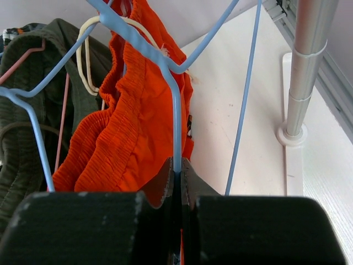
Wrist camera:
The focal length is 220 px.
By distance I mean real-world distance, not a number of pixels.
* **line length the spot at <53, 60> to the spot at <265, 73>:** 432 mm.
* **point-to-point distance the spot at <208, 60>–the spot at <321, 181>:** 378 mm.
* **the spot at <209, 129> depth estimate:** 534 mm.
* **distance camera to the spot at <208, 60>:** 564 mm.
* **distance from camera to the spot at <265, 73>:** 502 mm.
* **the spot at <340, 88> z-depth:** 440 mm.
* **estimated depth of the spot at <321, 181>:** 424 mm.
* **the spot at <225, 241> or the spot at <53, 60> farther away:** The spot at <53, 60>.
